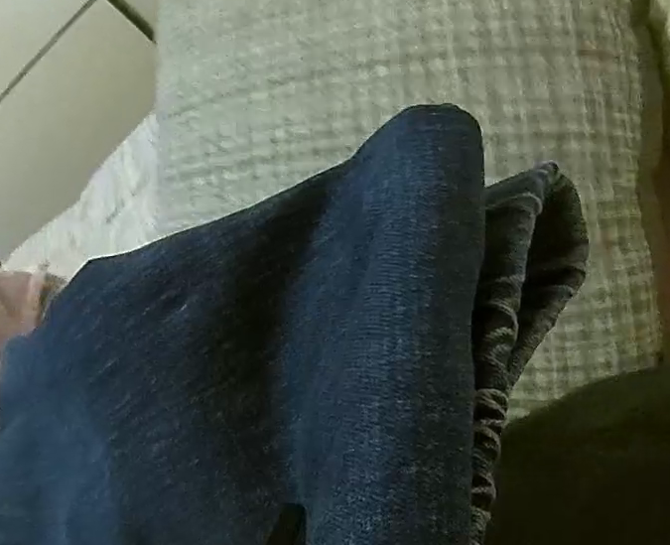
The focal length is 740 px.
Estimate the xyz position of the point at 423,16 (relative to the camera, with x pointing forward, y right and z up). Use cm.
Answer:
(39.4, 4.8, 14.4)

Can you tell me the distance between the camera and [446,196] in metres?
0.14

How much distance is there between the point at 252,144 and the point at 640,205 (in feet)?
0.78

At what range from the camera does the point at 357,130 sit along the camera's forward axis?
0.42 metres

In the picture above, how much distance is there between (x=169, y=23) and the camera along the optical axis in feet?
1.72

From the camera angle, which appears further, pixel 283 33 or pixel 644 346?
pixel 283 33

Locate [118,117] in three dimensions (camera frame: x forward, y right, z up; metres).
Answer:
(1.874, -0.573, 0.416)

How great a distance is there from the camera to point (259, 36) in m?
0.46

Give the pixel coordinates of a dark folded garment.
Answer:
[621,464]

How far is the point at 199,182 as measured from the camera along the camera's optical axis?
0.50 m

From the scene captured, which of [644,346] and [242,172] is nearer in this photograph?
[644,346]

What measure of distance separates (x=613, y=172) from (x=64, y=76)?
1711 millimetres

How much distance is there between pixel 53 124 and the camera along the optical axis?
6.074 ft

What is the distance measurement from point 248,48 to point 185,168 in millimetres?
99

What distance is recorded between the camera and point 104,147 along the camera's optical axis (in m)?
1.91

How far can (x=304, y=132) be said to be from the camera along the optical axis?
0.44m

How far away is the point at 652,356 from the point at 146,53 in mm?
1679
